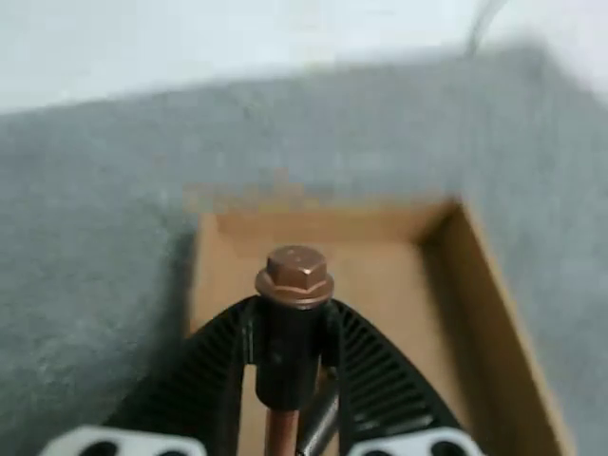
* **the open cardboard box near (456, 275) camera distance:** 10.3 inches
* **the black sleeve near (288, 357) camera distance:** 4.6 inches
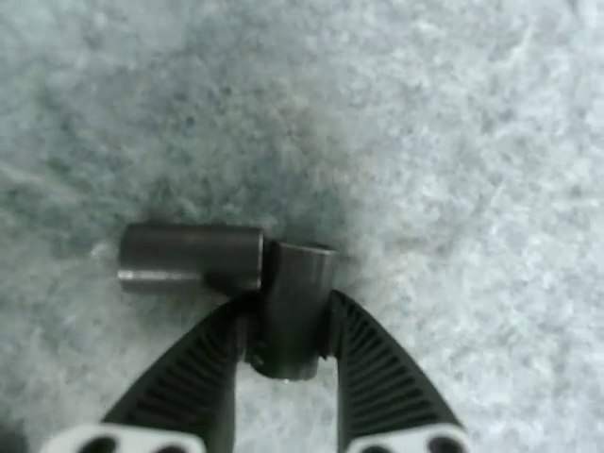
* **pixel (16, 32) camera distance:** 3.9 inches
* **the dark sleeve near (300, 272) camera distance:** 3.9 inches
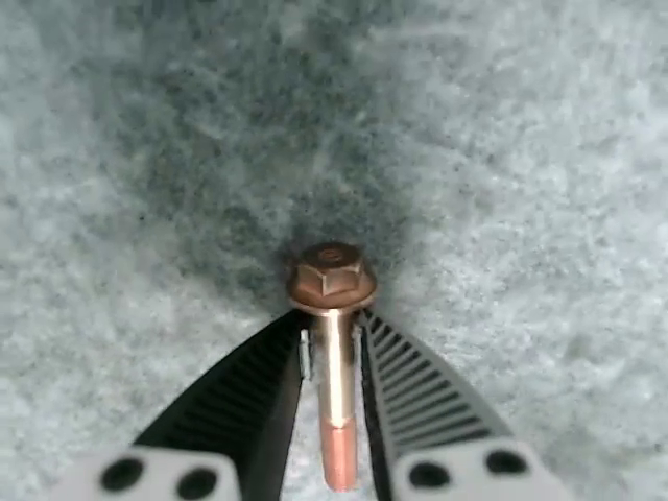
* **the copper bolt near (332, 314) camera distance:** 4.5 inches
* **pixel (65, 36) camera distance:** 3.9 inches
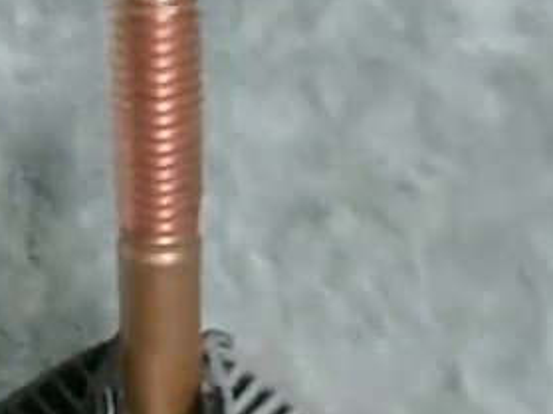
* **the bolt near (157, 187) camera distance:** 4.2 inches
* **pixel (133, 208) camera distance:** 4.3 inches
